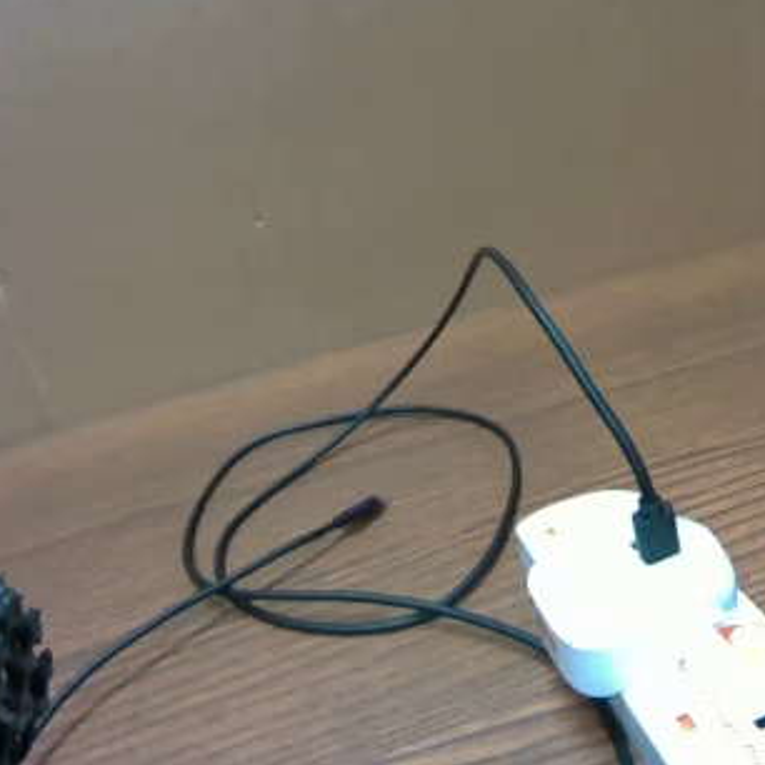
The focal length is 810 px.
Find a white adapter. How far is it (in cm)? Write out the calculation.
Location: (666, 646)
Opposite edges: (612, 705), (751, 602)
Apparent size = sqrt((751 - 612)**2 + (705 - 602)**2) = 173 px
Physical size ~ 6.2 cm
Depth = focal length * physical size / apparent size = 810 * 6.2 / 173 = 29.0 cm
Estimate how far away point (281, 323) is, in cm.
61.9
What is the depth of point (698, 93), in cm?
61.9
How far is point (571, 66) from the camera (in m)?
0.592
